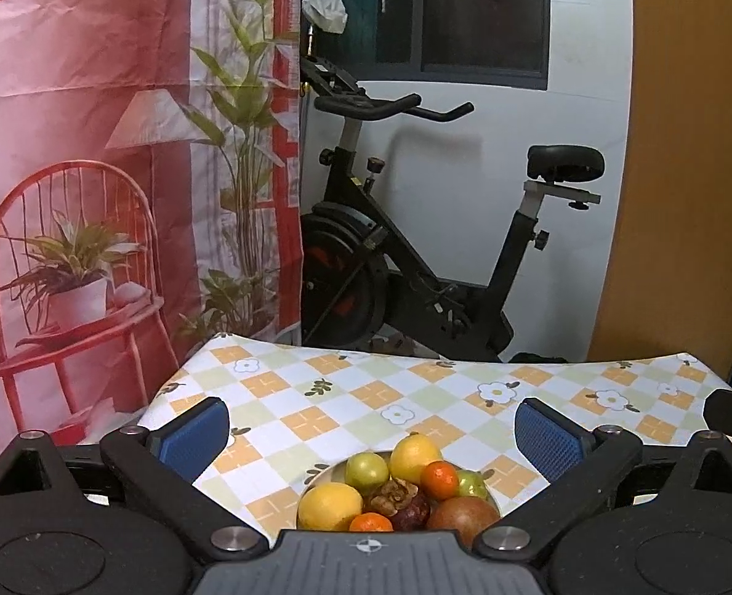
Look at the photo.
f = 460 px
Let me know the depth of the wooden panel at (700,124). Answer in cm. A rough figure will do. 59
Let me know the depth of point (417,310). Answer in cm. A rough figure will do. 140
Let me know the depth of the exercise bike at (449,307). Answer in cm. A rough figure will do. 114
Let me know the depth of the red printed backdrop at (41,155). Answer in cm. A rough figure will do. 67
Let me know the depth of the tablecloth at (441,395). Answer in cm. A rough figure will do. 63
Let me know the depth of the dark mangosteen at (401,501). Answer in cm. A rough figure will do. 37
